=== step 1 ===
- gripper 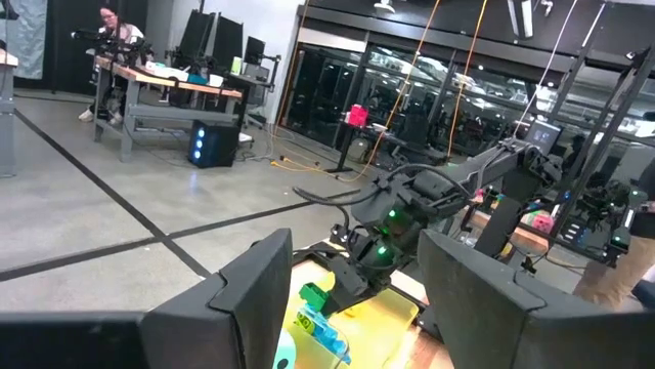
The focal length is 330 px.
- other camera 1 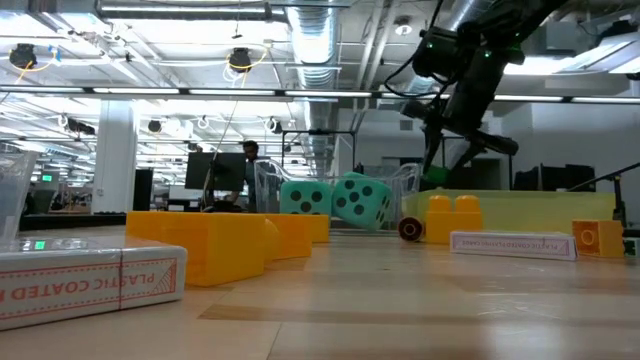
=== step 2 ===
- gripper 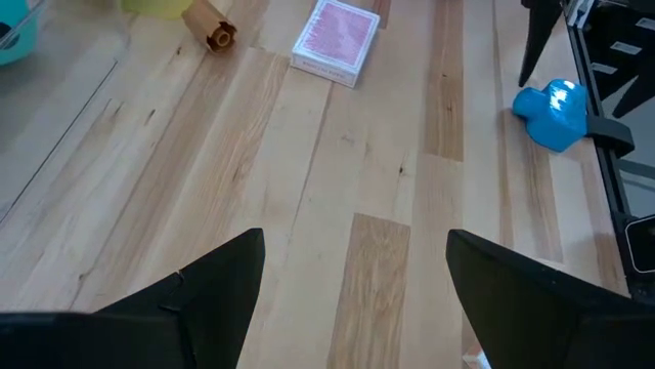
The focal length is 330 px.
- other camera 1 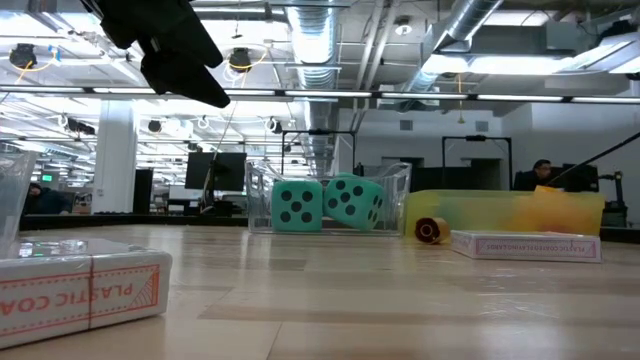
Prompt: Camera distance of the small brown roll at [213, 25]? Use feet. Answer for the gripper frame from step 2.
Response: Seen from the camera, the small brown roll at [213, 25] lies at a depth of 1.0 feet.

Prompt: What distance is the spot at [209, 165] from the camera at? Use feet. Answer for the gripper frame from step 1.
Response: The range from the camera to the spot at [209, 165] is 12.4 feet.

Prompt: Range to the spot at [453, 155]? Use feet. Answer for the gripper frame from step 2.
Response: The range from the camera to the spot at [453, 155] is 1.0 feet.

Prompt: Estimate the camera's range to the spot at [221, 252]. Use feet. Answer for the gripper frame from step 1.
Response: The camera's distance to the spot at [221, 252] comes out to 7.5 feet.

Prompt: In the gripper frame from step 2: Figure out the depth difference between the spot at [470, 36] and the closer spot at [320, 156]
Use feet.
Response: The front-to-back separation from the spot at [320, 156] back to the spot at [470, 36] is 0.3 feet.

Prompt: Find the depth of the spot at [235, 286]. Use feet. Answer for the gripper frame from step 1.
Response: The spot at [235, 286] has a depth from the camera of 0.2 feet.

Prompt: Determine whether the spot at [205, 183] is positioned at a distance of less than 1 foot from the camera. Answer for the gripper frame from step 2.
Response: yes

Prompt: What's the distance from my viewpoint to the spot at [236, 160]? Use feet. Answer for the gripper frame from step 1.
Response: The spot at [236, 160] has a depth from the camera of 14.2 feet.

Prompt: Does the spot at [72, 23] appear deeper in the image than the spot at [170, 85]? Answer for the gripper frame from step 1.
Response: yes

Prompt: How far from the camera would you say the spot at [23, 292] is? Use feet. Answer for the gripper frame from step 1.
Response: The scene depth at the spot at [23, 292] is 5.0 feet.

